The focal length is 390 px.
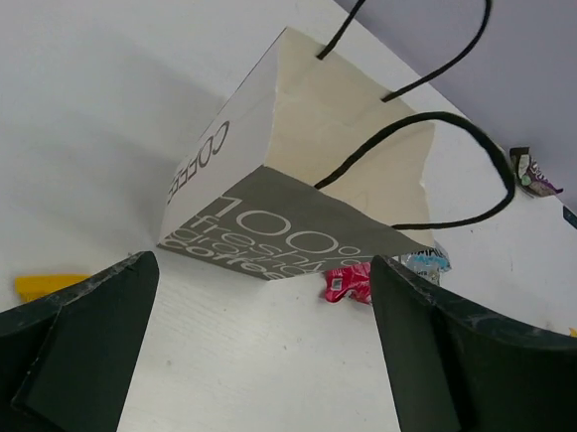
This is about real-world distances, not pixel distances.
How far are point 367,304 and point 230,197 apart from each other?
30.4 centimetres

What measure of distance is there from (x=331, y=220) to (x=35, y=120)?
288mm

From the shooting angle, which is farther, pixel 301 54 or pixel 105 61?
pixel 105 61

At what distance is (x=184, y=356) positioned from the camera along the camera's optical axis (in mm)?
360

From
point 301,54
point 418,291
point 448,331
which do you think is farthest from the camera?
point 301,54

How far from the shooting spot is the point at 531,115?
68.9 centimetres

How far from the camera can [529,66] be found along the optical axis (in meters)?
0.614

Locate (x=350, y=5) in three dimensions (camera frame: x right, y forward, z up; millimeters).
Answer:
(97, 617, 333)

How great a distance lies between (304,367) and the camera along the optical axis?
0.423 metres

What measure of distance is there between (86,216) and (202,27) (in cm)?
26.9

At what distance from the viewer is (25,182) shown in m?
0.326

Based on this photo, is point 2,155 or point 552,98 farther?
point 552,98

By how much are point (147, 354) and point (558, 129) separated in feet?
2.462

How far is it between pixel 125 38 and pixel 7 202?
8.27 inches

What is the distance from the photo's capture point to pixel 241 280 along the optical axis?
41.0 centimetres

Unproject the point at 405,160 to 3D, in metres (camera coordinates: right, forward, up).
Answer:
(0.082, 0.276, 0.039)

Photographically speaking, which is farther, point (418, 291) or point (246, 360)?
point (246, 360)

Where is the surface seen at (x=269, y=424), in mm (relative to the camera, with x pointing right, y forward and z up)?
(-19, 387, -209)

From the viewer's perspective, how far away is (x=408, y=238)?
242 millimetres

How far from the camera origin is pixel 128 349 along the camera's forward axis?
12.2cm

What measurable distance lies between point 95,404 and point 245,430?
31.6 centimetres

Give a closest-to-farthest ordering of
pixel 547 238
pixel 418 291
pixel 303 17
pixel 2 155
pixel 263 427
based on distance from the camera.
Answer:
pixel 418 291 < pixel 2 155 < pixel 263 427 < pixel 303 17 < pixel 547 238

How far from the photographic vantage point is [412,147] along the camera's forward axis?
281mm
